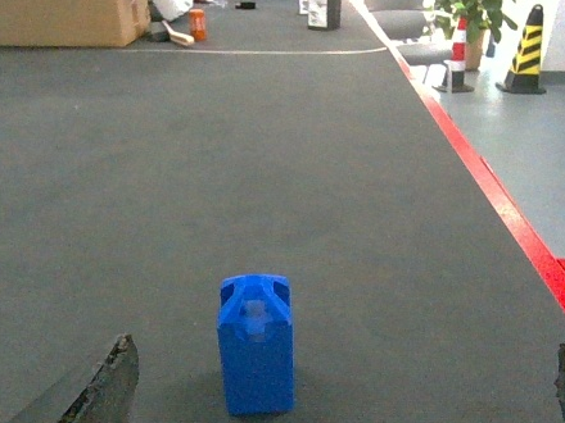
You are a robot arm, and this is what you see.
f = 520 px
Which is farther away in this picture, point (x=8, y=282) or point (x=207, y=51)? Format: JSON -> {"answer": "point (x=207, y=51)"}
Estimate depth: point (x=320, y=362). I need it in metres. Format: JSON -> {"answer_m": 0.381}
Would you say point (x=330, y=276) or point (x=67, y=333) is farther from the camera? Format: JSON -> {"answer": "point (x=330, y=276)"}
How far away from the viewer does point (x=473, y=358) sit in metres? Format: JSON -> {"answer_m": 0.382}
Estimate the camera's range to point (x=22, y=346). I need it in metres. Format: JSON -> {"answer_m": 0.402}
